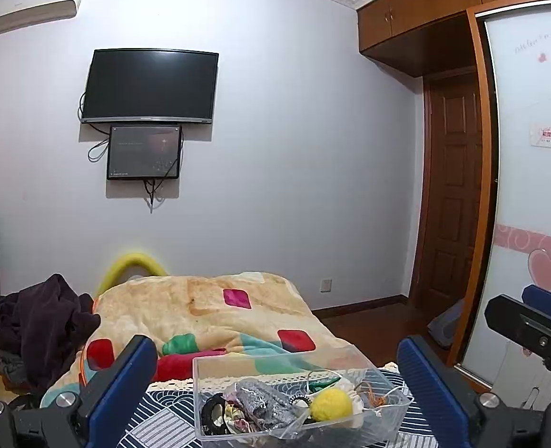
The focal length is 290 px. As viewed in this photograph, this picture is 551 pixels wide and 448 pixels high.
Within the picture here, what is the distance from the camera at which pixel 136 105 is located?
1.34 m

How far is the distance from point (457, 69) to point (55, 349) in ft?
9.22

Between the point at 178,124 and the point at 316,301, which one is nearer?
the point at 178,124

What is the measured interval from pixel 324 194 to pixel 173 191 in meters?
0.97

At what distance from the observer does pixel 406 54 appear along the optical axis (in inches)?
70.50

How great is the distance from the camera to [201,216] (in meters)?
1.64

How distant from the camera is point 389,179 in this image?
216.9 centimetres

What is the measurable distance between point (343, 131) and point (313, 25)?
83.2cm

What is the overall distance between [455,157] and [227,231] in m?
1.75

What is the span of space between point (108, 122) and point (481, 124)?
7.820 ft

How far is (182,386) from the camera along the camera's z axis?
1.327 feet

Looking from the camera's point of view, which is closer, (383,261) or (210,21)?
(210,21)

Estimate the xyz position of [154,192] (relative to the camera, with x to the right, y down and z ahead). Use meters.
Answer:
(-0.662, -0.186, 1.509)

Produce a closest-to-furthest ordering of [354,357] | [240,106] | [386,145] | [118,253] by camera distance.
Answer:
[354,357], [118,253], [240,106], [386,145]

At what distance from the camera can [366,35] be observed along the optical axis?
5.964 ft

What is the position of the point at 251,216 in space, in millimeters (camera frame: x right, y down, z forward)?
(-144, -47, 1758)

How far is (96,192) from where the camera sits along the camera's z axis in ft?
4.50

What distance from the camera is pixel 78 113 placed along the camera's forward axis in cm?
126.3

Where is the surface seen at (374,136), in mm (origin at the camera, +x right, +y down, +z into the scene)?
(739, -669, 2057)

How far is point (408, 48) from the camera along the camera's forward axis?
1.68 meters

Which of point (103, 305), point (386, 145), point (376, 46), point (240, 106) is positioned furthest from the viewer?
point (386, 145)

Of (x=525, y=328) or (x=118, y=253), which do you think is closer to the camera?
(x=525, y=328)

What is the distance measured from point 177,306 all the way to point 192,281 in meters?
0.13
